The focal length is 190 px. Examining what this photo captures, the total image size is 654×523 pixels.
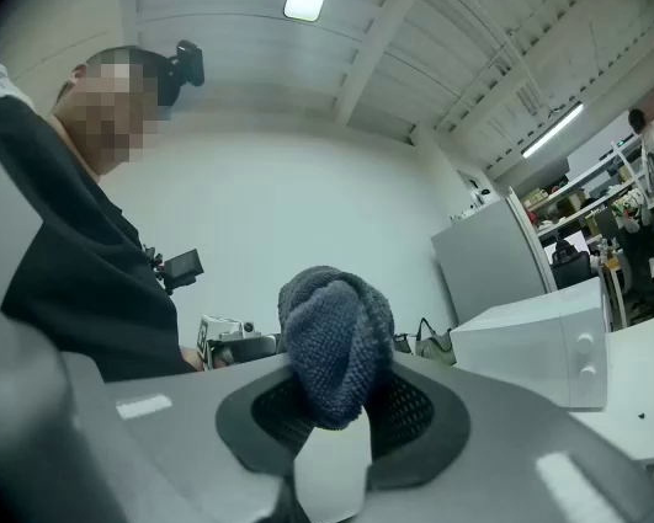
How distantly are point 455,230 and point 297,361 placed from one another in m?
1.098

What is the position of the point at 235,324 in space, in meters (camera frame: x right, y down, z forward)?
(-0.155, 0.105, 0.297)

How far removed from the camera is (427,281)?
957mm

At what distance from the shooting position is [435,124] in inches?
62.55

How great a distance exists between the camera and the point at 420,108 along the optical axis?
4.660 feet

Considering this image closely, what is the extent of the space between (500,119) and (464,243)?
206.2 centimetres

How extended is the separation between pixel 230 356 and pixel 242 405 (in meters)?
0.226

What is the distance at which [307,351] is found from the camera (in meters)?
0.075

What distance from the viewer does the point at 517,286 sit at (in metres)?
0.605

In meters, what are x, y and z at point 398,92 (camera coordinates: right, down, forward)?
(0.603, -1.559, 1.273)

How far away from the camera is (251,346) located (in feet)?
0.771

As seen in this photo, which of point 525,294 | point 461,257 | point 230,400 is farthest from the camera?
point 461,257

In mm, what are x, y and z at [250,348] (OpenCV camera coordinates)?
(-106, 118, 236)

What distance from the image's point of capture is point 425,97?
4.206 ft

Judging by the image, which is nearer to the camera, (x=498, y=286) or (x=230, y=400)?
(x=230, y=400)

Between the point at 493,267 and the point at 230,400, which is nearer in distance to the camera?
the point at 230,400

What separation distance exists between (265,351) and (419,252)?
3.314 feet

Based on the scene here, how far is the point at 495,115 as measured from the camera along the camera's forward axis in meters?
1.260

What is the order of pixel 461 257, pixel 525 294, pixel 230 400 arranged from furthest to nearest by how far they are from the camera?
pixel 461 257
pixel 525 294
pixel 230 400

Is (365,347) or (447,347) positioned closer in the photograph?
(365,347)

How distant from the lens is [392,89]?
4.075ft

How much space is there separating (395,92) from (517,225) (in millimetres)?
1574

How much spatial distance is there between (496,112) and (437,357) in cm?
259.3
